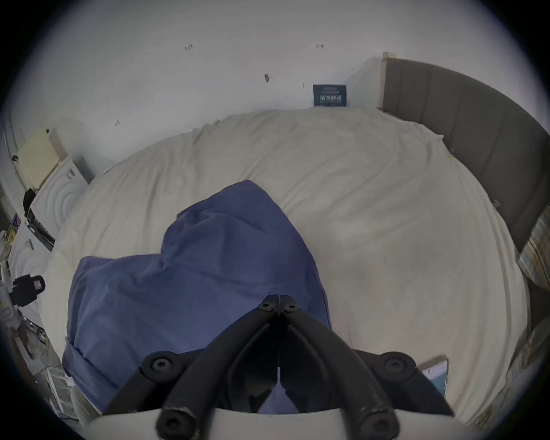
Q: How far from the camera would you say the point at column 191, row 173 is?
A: 15.6 in
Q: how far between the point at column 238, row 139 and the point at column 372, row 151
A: 15.4 in
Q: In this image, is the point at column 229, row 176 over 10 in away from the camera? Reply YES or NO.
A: YES
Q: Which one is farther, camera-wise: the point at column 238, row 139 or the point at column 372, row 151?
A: The point at column 238, row 139
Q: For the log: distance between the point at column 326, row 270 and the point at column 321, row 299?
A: 1.6 in
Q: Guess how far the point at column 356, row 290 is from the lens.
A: 7.0 in
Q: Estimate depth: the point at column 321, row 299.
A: 6.5 in
